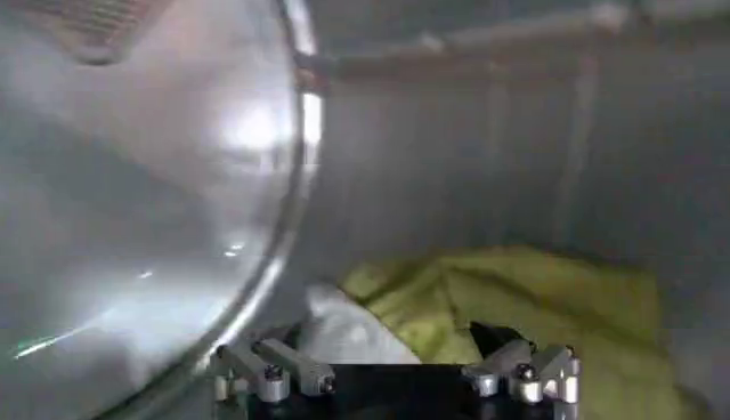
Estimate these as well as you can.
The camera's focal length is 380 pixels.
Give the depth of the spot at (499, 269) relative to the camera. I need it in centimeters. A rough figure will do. Somewhere near 27 centimeters.
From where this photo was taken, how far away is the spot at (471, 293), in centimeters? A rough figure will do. Approximately 27 centimeters.
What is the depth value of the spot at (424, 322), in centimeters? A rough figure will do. The camera is 28 centimeters from the spot at (424, 322).
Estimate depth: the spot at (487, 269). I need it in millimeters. About 270 millimeters from the camera.
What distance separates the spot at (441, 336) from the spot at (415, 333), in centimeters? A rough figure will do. It's about 2 centimeters.
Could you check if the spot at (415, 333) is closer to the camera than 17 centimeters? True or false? false
